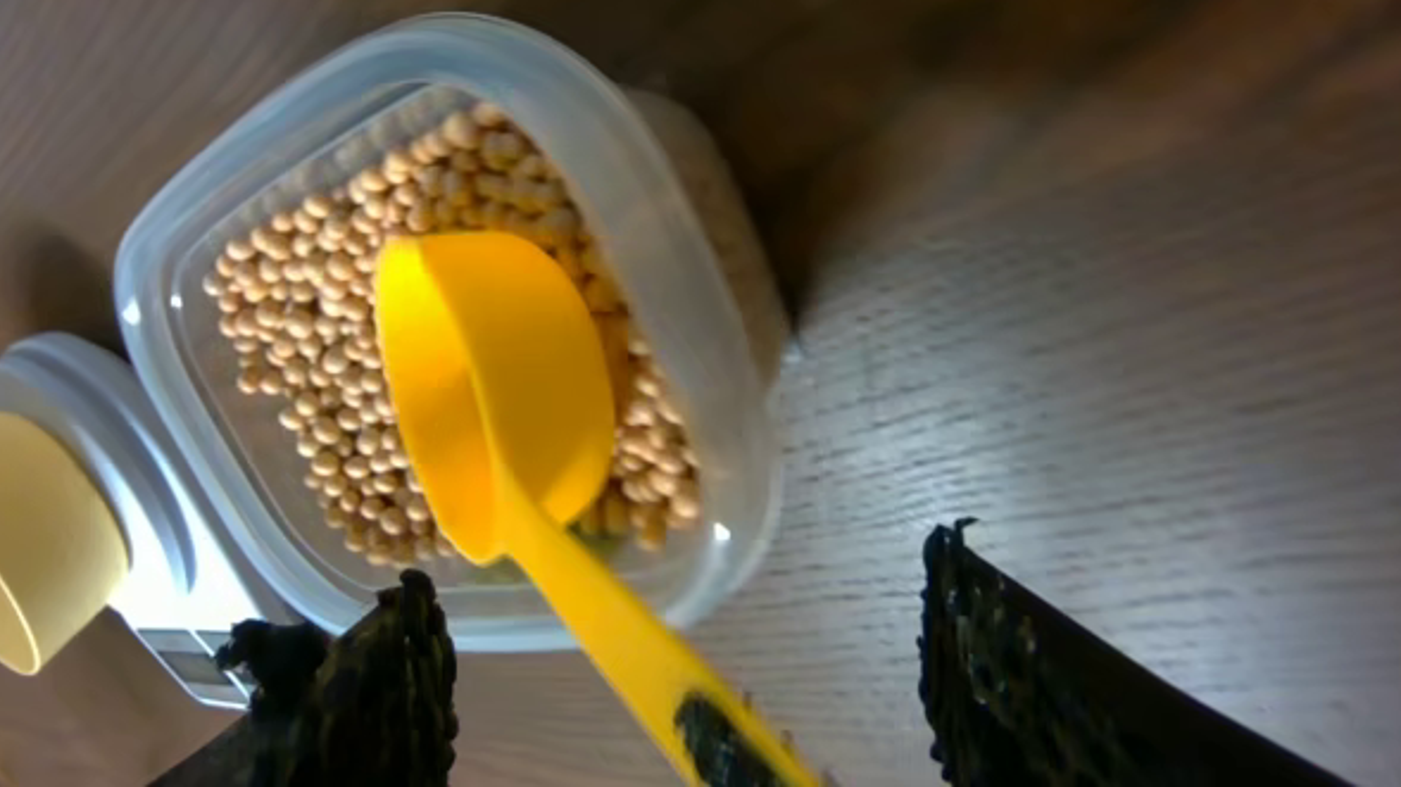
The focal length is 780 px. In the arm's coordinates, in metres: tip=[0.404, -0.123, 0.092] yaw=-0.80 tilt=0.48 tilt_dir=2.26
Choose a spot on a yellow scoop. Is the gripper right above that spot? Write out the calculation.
Yellow scoop: at (488, 334)
Going straight down, the gripper lands at: (758, 503)
Gap right in the image ≈ -0.051 m
Gap up in the image ≈ 0.020 m
Image right, in the arm's axes = (cos(yaw), sin(yaw)) = (cos(-0.80), sin(-0.80)) = (0.697, -0.717)
Image up, in the arm's axes = (-sin(yaw), cos(yaw)) = (0.717, 0.697)
Move = gap right × image right + gap up × image up = -0.051 × (0.697, -0.717) + 0.020 × (0.717, 0.697) = (-0.021, 0.051) m
Goal = tip + move = (0.404, -0.123) + (-0.021, 0.051) = (0.383, -0.072) m
Distance to move = √((-0.021)² + 0.051²) = 0.055 m
Lined up (within 0.02 m)? 0.055 ≥ 0.02, so no
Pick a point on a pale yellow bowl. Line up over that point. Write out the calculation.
Pale yellow bowl: at (13, 536)
Going straight down, the gripper lands at: (758, 503)
Gap right in the image ≈ -0.298 m
Gap up in the image ≈ -0.109 m
Image right, in the arm's axes = (cos(yaw), sin(yaw)) = (cos(-0.80), sin(-0.80)) = (0.697, -0.717)
Image up, in the arm's axes = (-sin(yaw), cos(yaw)) = (0.717, 0.697)
Move = gap right × image right + gap up × image up = -0.298 × (0.697, -0.717) + (-0.109) × (0.717, 0.697) = (-0.286, 0.138) m
Goal = tip + move = (0.404, -0.123) + (-0.286, 0.138) = (0.118, 0.015) m
Distance to move = √((-0.286)² + 0.138²) = 0.318 m
Lined up already (within 0.02 m)? 0.318 ≥ 0.02, so no
